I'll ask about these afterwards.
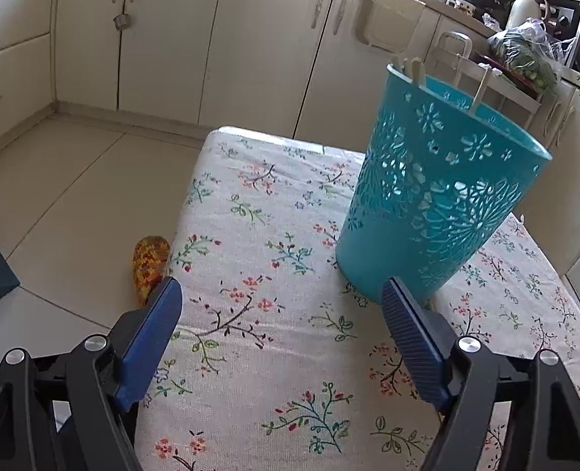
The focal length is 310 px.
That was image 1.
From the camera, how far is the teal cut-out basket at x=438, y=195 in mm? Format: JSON {"value_mm": 165}
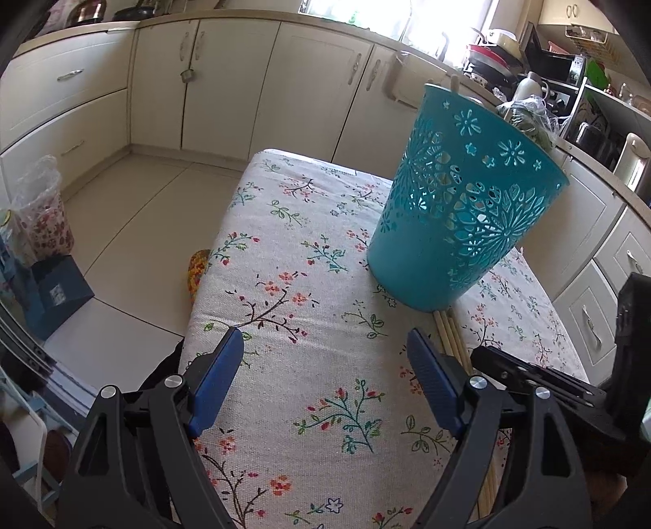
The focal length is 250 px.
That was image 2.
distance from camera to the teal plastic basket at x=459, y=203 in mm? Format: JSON {"value_mm": 135}
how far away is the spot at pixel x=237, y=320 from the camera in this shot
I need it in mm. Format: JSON {"value_mm": 145}
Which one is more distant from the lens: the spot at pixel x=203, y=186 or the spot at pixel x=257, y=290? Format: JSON {"value": "spot at pixel x=203, y=186"}
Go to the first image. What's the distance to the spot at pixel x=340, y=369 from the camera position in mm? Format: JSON {"value_mm": 188}
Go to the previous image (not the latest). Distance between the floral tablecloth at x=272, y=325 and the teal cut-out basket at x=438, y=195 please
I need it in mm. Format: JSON {"value_mm": 132}
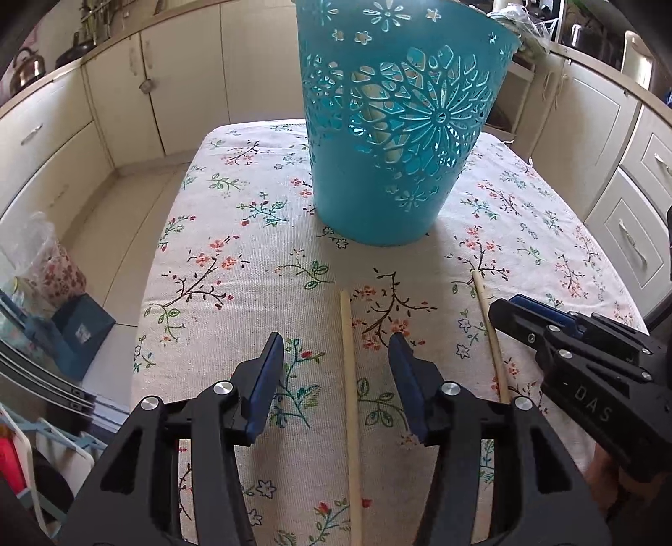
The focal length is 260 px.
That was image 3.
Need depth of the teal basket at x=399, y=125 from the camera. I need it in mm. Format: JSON {"value_mm": 106}
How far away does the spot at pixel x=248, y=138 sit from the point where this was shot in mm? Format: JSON {"value_mm": 272}
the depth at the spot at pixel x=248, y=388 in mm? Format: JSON {"value_mm": 77}
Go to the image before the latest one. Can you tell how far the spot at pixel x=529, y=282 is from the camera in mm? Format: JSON {"value_mm": 320}
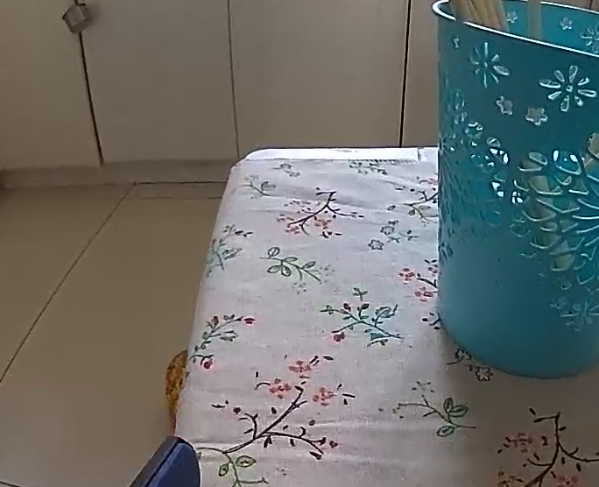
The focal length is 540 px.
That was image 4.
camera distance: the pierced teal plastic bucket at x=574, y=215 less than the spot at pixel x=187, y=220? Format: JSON {"value": true}
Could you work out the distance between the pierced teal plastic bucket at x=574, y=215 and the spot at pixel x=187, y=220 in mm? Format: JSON {"value_mm": 1067}
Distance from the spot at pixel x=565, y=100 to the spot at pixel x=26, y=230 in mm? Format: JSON {"value_mm": 1315}
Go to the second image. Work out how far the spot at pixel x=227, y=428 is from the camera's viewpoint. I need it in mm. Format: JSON {"value_mm": 98}
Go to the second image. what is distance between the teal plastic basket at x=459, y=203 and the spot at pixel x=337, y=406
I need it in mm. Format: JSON {"value_mm": 140}
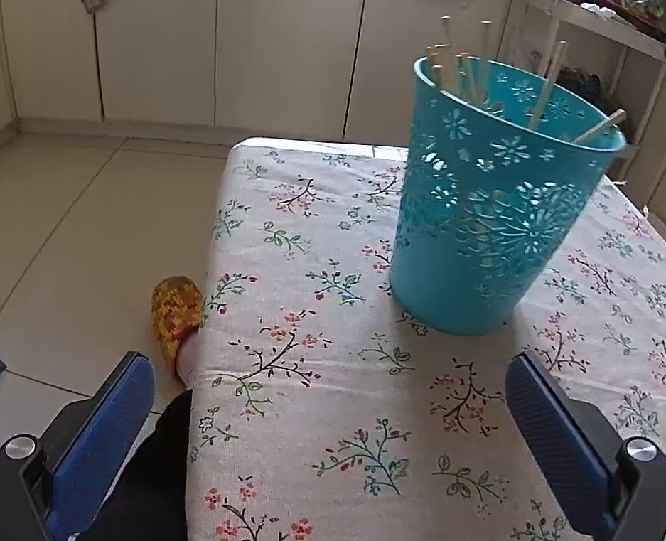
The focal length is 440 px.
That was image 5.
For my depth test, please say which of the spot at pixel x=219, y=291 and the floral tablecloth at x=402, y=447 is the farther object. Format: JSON {"value": "spot at pixel x=219, y=291"}
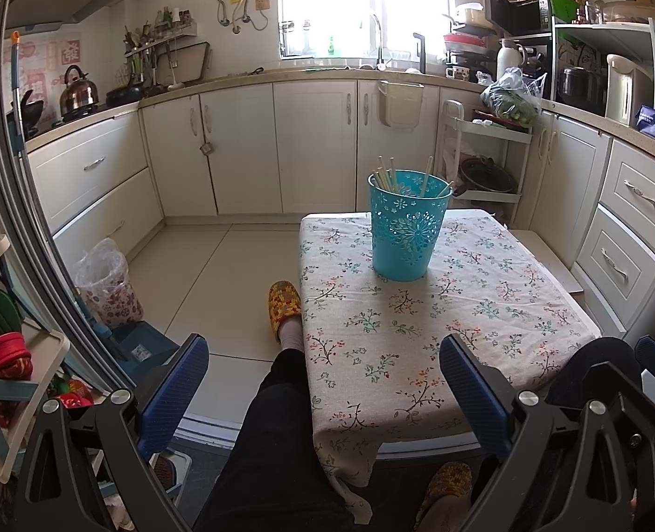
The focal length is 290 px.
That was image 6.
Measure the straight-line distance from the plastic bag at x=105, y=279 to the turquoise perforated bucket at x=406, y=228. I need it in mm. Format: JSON {"value_mm": 934}
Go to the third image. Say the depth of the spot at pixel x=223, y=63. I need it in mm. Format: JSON {"value_mm": 672}
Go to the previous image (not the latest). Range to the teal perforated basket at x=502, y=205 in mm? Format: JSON {"value_mm": 216}
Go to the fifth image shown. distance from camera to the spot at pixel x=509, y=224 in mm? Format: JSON {"value_mm": 223}
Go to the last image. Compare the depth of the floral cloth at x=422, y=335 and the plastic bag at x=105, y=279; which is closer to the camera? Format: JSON {"value": "floral cloth"}
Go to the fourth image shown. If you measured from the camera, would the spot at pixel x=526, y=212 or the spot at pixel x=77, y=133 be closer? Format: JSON {"value": "spot at pixel x=526, y=212"}
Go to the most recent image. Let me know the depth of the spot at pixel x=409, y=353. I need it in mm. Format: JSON {"value_mm": 358}
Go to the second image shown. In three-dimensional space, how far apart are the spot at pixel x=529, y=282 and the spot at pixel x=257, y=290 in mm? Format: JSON {"value_mm": 425}
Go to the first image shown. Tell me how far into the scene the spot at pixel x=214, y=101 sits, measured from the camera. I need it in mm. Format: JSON {"value_mm": 1036}
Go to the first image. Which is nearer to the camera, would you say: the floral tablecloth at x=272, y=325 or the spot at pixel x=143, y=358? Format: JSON {"value": "spot at pixel x=143, y=358"}
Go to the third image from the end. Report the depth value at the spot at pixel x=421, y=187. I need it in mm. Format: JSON {"value_mm": 392}
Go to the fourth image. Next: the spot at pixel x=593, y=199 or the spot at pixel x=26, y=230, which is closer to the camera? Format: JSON {"value": "spot at pixel x=593, y=199"}
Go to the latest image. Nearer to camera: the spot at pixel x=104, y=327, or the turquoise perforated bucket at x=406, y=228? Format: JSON {"value": "turquoise perforated bucket at x=406, y=228"}
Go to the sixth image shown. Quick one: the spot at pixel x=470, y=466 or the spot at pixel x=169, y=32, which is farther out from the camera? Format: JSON {"value": "spot at pixel x=169, y=32"}
